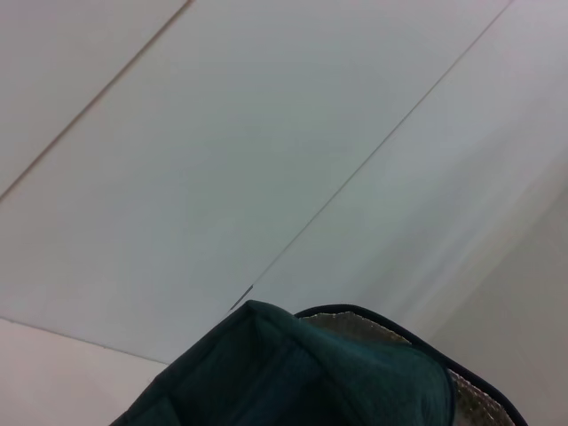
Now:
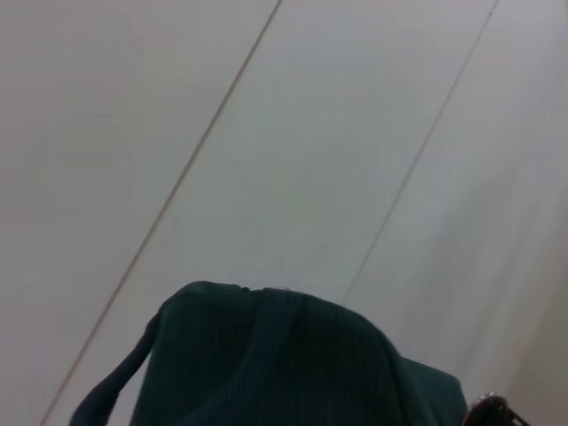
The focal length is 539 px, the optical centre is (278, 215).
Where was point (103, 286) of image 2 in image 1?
[32, 129]
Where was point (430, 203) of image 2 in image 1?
[418, 152]
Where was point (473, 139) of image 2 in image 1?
[482, 97]
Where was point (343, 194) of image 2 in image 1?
[338, 112]
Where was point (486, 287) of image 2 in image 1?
[434, 253]
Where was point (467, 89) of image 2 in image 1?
[497, 38]
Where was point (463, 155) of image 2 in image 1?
[467, 111]
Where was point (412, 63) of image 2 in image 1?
out of view
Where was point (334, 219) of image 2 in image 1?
[320, 137]
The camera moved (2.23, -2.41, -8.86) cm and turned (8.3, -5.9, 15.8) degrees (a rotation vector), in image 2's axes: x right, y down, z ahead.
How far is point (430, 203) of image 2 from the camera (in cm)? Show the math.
In image 1: (418, 152)
Lens distortion: small
Without the rotation = (418, 152) rotated by (-8.3, 5.9, -15.8) degrees = (464, 185)
Shift in x = 464 - 430 = 34 px
Pixels from centre = 464 - 278 = 186 px
Depth = (focal length * move right - pixels from centre * move ahead) / shift = (539 * 2.23 - 186 * (-8.86)) / 34 = (1201.97 - (-1647.96)) / 34 = 2849.93 / 34 = 83.8 cm
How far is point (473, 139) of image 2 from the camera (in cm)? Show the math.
In image 1: (482, 97)
Lens distortion: small
Without the rotation = (482, 97) rotated by (-8.3, 5.9, -15.8) degrees = (510, 114)
Shift in x = 510 - 473 = 37 px
Pixels from centre = 510 - 278 = 232 px
Depth = (focal length * move right - pixels from centre * move ahead) / shift = (539 * 2.23 - 232 * (-8.86)) / 37 = (1201.97 - (-2055.52)) / 37 = 3257.49 / 37 = 88.0 cm
